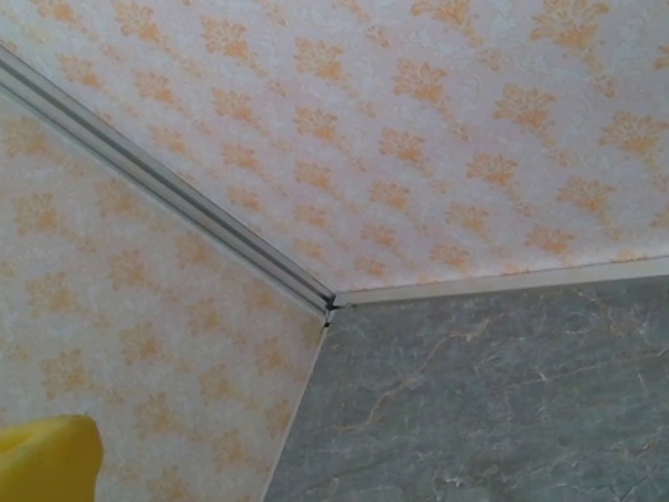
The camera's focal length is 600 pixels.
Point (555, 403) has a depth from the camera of 57.1 cm.
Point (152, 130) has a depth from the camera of 74.7 cm.
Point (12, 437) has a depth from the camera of 8.9 cm.
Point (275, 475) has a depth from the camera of 80.6 cm.
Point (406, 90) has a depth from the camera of 53.2 cm.
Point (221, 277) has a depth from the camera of 88.1 cm.
